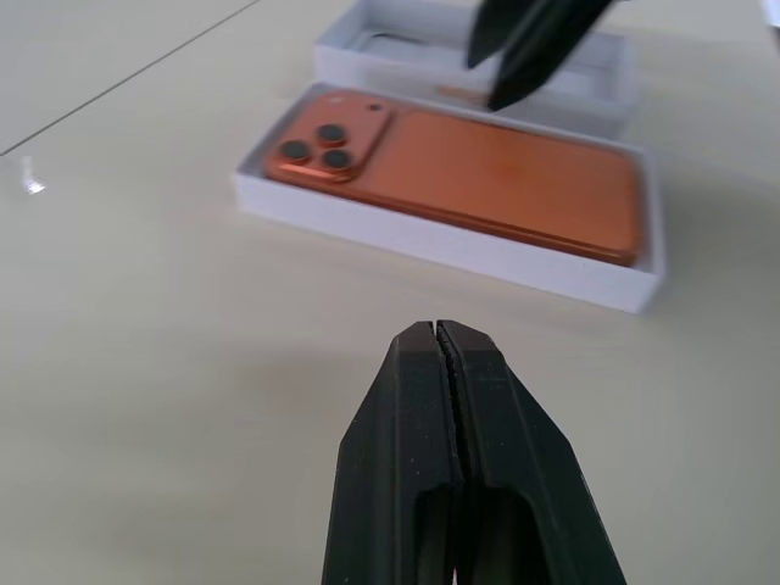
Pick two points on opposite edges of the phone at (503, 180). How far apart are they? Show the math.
True size ≈ 15.5 cm
Edges: (285, 129), (639, 212)
Size in the image = √((639 − 285)² + (212 − 129)²) = 364 px
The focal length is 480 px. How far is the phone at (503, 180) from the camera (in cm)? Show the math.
Depth = focal length × true size ÷ size in the image = 480 × 15.5 ÷ 364 = 20.4 cm
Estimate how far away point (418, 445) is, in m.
0.061
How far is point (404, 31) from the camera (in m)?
0.325
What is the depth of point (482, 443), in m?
0.061
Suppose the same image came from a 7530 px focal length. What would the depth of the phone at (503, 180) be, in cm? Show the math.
Depth = focal length × true size ÷ size in the image = 7530 × 15.5 ÷ 364 = 320.6 cm
